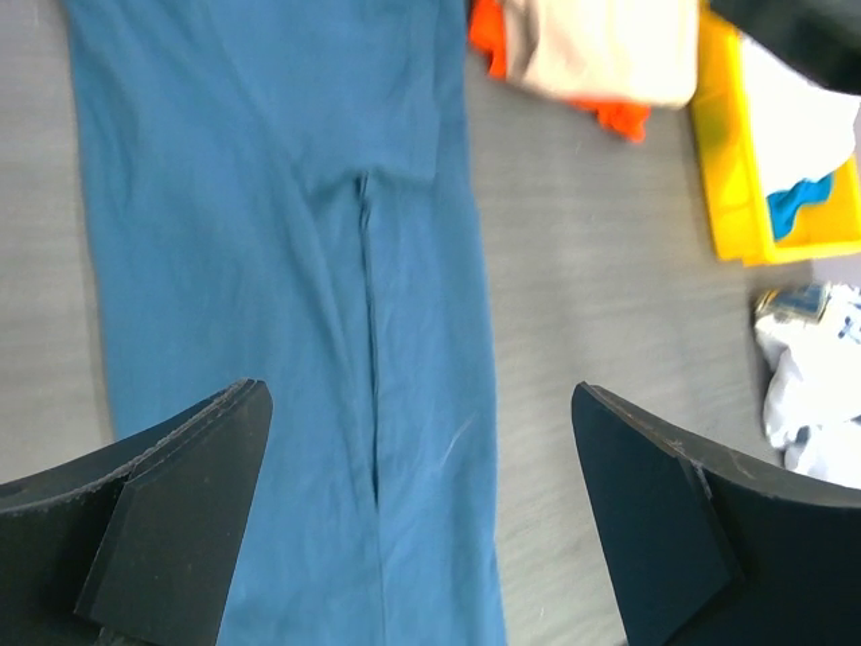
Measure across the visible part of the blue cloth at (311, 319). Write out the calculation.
Actual size ≈ 24.9 cm
Opposite edges: (103, 337), (488, 305)
Size in the image = √((488 - 103)² + (337 - 305)²) = 386 px
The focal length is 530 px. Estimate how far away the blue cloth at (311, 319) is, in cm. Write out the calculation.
Distance from the camera = focal length × actual size / size in the image = 530 × 24.9 / 386 = 34.2 cm
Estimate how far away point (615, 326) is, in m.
0.48
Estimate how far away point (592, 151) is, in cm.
49.2
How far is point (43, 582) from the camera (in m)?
0.06
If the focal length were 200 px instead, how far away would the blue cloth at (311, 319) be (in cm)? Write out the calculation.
Distance from the camera = focal length × actual size / size in the image = 200 × 24.9 / 386 = 12.9 cm
